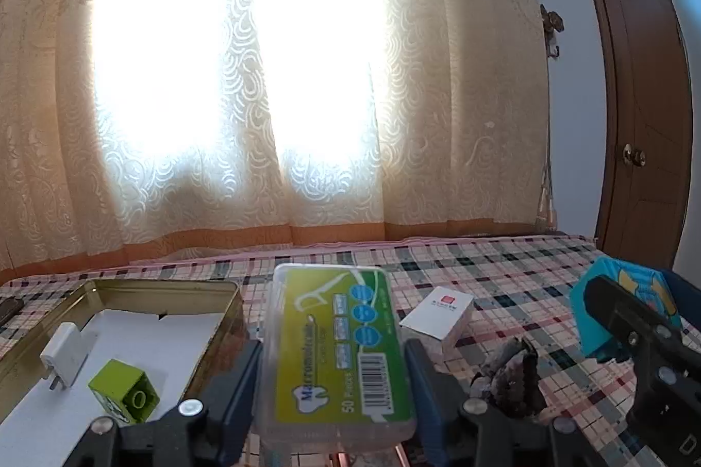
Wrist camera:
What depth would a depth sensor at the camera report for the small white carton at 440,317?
253 millimeters

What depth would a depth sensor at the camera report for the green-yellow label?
100 millimeters

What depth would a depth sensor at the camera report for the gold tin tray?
283 millimeters

